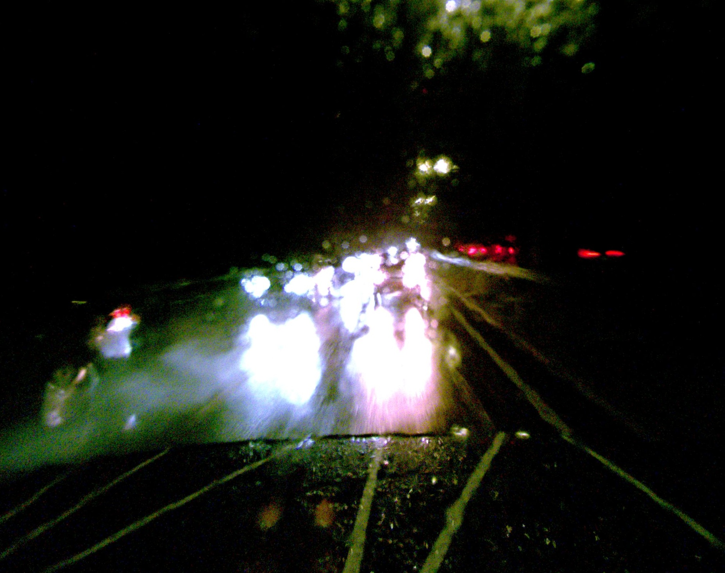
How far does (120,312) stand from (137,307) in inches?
5.5

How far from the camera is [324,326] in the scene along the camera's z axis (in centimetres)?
824

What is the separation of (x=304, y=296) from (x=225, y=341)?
694 cm

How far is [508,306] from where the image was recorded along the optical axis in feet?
27.3

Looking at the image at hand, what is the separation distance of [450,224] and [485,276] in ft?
32.7

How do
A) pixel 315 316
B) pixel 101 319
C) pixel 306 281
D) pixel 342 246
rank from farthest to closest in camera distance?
pixel 342 246
pixel 306 281
pixel 315 316
pixel 101 319

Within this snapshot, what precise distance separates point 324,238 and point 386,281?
4840cm

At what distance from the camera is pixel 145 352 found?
337cm

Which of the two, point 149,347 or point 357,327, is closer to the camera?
point 149,347

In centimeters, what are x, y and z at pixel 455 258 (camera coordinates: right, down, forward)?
(631, -186, 2332)

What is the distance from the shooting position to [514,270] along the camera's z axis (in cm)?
1042

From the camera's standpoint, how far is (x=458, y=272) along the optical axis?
18.8 metres

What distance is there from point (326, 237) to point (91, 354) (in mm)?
56721

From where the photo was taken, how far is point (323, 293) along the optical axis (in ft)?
40.8

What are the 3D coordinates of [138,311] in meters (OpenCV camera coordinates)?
(-2.06, 0.22, 3.48)

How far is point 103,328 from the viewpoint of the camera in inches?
128

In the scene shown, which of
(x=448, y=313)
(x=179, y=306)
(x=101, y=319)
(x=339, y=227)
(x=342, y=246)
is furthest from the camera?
(x=342, y=246)

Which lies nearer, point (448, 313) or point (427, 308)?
point (448, 313)

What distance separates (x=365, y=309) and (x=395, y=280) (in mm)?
1273

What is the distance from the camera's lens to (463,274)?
16.5 meters

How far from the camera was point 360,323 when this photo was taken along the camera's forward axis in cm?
839

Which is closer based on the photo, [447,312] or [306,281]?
[447,312]

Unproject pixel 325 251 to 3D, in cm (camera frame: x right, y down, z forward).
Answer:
(-593, -573, 5933)
